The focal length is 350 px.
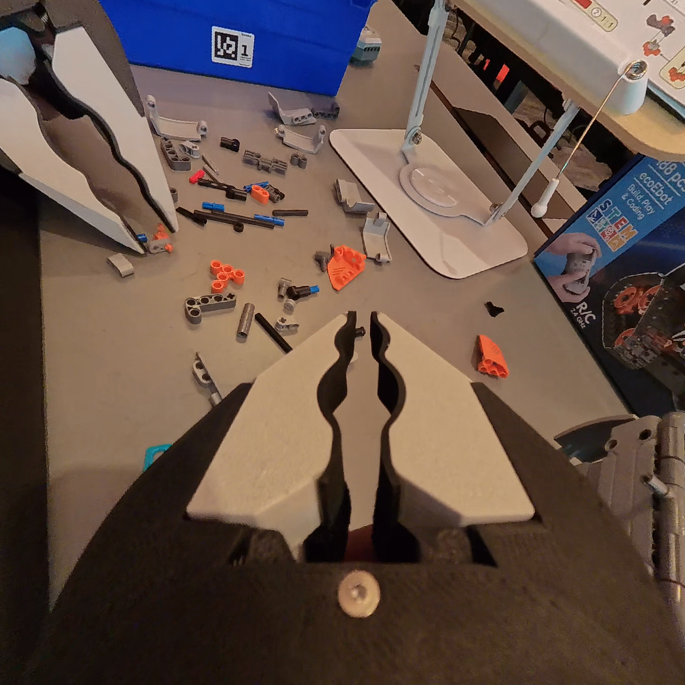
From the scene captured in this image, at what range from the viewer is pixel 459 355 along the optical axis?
0.28 metres

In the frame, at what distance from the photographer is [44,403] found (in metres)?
0.18

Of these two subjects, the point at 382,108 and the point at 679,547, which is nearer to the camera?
the point at 679,547

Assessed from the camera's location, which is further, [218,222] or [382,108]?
[382,108]

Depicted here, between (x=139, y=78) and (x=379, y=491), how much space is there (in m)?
0.41

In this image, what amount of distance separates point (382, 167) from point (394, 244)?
11.8 centimetres

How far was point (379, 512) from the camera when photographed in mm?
196

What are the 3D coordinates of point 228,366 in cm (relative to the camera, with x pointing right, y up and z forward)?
(-6.9, -1.5, 22.0)

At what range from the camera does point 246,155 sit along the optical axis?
322 millimetres

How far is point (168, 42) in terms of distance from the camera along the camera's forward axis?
34.4 cm

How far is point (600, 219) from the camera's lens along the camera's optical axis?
32.8 cm

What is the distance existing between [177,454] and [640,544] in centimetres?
15.2

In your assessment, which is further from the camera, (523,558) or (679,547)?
(679,547)

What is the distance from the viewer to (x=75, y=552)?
0.15m

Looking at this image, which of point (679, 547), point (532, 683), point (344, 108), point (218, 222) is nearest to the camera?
point (532, 683)

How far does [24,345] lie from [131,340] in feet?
0.15

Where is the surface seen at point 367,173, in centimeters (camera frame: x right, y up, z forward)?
(2.8, 17.9, 37.9)

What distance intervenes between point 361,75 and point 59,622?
0.63 metres

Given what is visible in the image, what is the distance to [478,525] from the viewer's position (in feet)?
0.20

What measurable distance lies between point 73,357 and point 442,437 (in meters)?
0.20

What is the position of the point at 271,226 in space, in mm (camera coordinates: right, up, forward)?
(-56, 93, 292)

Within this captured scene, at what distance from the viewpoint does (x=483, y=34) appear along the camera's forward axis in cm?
206.0

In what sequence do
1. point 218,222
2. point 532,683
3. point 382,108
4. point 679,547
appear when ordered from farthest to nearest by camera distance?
1. point 382,108
2. point 218,222
3. point 679,547
4. point 532,683
